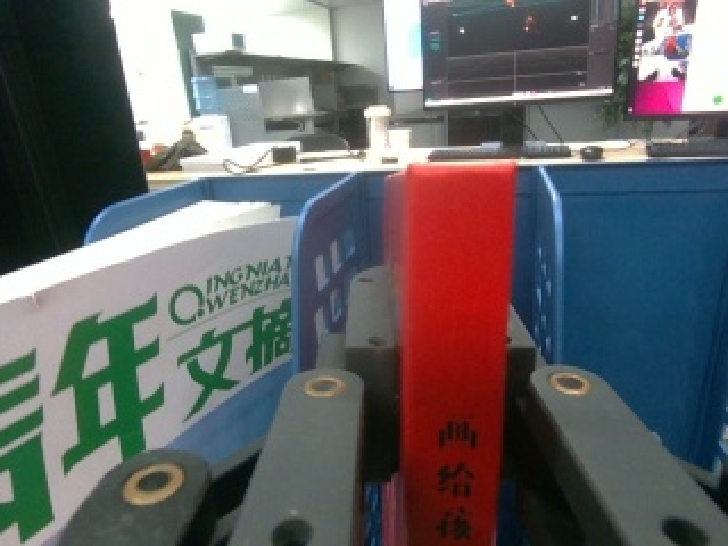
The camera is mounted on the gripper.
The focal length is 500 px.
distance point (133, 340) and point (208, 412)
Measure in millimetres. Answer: It comes to 50 millimetres.
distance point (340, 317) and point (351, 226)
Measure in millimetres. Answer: It comes to 43 millimetres.
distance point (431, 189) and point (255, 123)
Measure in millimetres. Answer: It comes to 5033 millimetres.
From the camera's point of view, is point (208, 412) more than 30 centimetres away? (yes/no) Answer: no
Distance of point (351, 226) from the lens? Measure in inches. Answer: Estimated at 8.7 inches.
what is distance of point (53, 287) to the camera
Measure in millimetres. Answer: It's roughly 145 millimetres from the lens.
